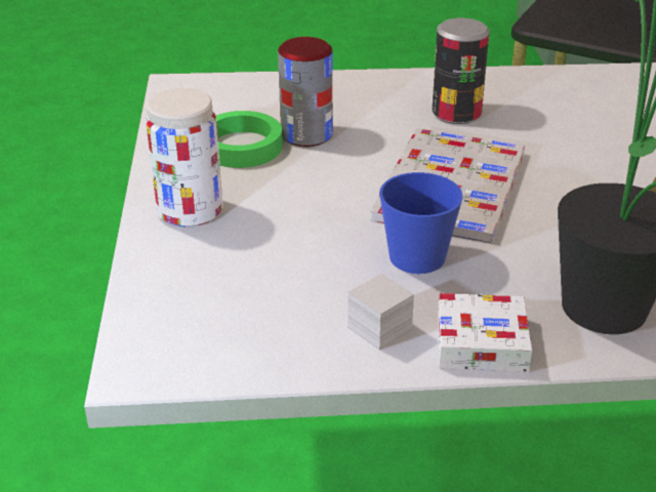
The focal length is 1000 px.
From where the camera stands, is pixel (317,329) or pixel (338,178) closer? pixel (317,329)
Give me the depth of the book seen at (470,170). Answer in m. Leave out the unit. 1.18
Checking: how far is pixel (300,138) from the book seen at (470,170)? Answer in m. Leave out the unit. 0.22
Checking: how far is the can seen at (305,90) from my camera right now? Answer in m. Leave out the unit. 1.20
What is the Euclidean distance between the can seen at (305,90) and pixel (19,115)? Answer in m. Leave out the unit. 1.83
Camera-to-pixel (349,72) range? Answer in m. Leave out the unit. 1.43
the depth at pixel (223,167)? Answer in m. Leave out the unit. 1.21
